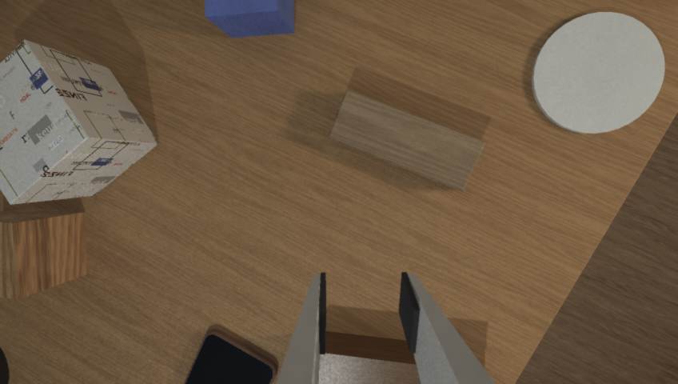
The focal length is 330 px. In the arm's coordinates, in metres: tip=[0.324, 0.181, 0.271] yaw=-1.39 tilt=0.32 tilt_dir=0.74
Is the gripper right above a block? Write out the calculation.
Block: pixel (406, 140)
Going straight down, the gripper lands at: (380, 214)
Error right in the image ≈ 0.020 m
Error up in the image ≈ 0.061 m
Image right, in the arm's axes = (cos(yaw), sin(yaw)) = (cos(-1.39), sin(-1.39)) = (0.180, -0.984)
Image up, in the arm's axes = (-sin(yaw), cos(yaw)) = (0.984, 0.180)
Move = error right × image right + error up × image up = 0.020 × (0.180, -0.984) + 0.061 × (0.984, 0.180) = (0.064, -0.009) m
Goal = tip + move = (0.324, 0.181) + (0.064, -0.009) = (0.388, 0.172) m
Distance to move = √(0.064² + (-0.009)²) = 0.065 m
Lined up (within 0.02 m)? 0.065 ≥ 0.02, so no
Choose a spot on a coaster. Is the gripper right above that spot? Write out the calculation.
Coaster: pixel (598, 73)
Going straight down, the gripper lands at: (380, 214)
Error right in the image ≈ 0.160 m
Error up in the image ≈ 0.109 m
Image right, in the arm's axes = (cos(yaw), sin(yaw)) = (cos(-1.39), sin(-1.39)) = (0.180, -0.984)
Image up, in the arm's axes = (-sin(yaw), cos(yaw)) = (0.984, 0.180)
Move = error right × image right + error up × image up = 0.160 × (0.180, -0.984) + 0.109 × (0.984, 0.180) = (0.136, -0.138) m
Goal = tip + move = (0.324, 0.181) + (0.136, -0.138) = (0.460, 0.043) m
Distance to move = √(0.136² + (-0.138)²) = 0.194 m
Lined up (within 0.02 m)? 0.194 ≥ 0.02, so no
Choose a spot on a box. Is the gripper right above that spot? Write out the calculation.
Box: pixel (63, 126)
Going straight down, the gripper lands at: (380, 214)
Error right in the image ≈ -0.226 m
Error up in the image ≈ 0.072 m
Image right, in the arm's axes = (cos(yaw), sin(yaw)) = (cos(-1.39), sin(-1.39)) = (0.180, -0.984)
Image up, in the arm's axes = (-sin(yaw), cos(yaw)) = (0.984, 0.180)
Move = error right × image right + error up × image up = -0.226 × (0.180, -0.984) + 0.072 × (0.984, 0.180) = (0.030, 0.235) m
Goal = tip + move = (0.324, 0.181) + (0.030, 0.235) = (0.354, 0.416) m
Distance to move = √(0.030² + 0.235²) = 0.237 m
Lined up (within 0.02 m)? 0.237 ≥ 0.02, so no
